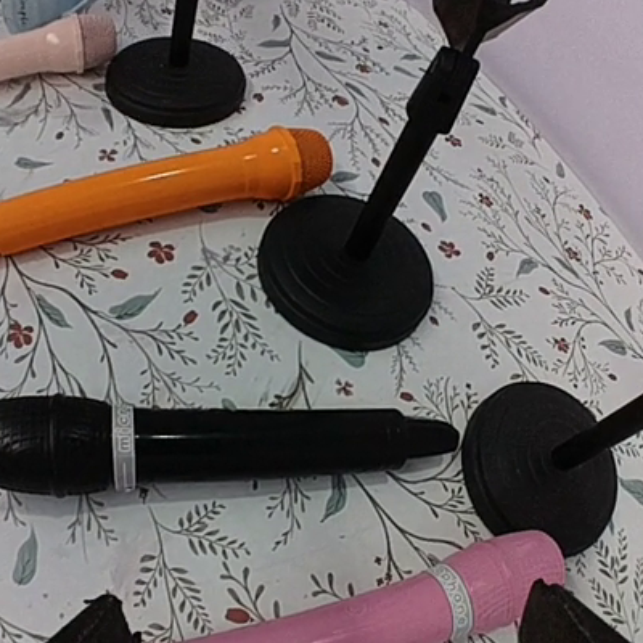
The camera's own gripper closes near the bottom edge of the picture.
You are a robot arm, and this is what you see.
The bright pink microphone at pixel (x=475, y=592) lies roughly 0.154 m from the fingertips.
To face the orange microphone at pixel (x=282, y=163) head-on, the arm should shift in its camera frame up.
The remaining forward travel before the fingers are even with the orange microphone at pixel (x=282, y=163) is 0.274 m.
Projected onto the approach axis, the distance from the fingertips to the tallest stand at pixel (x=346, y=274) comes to 0.239 m.
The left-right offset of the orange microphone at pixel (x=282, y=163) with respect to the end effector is 0.024 m to the left.
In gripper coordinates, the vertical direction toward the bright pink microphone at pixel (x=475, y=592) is down.
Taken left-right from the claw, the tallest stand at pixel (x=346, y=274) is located 0.014 m to the right.
